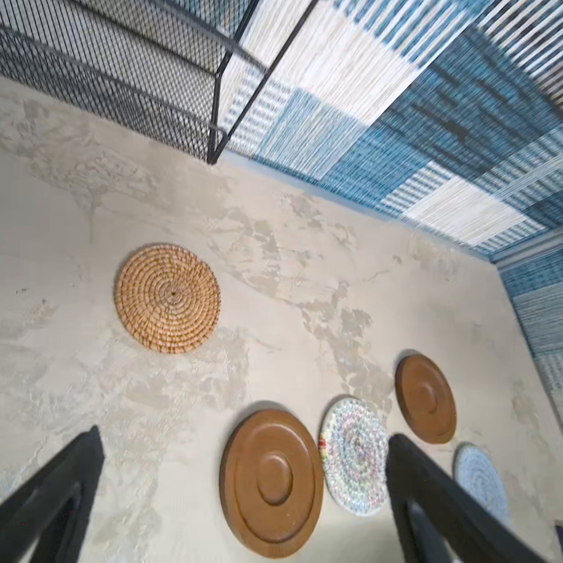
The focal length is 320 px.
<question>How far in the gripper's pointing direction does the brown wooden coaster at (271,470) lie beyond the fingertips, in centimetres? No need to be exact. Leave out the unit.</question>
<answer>12</answer>
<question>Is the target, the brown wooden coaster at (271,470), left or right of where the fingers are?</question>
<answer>right</answer>
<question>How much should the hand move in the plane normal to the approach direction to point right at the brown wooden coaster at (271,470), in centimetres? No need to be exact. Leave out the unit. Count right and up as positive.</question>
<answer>[2, -20]</answer>
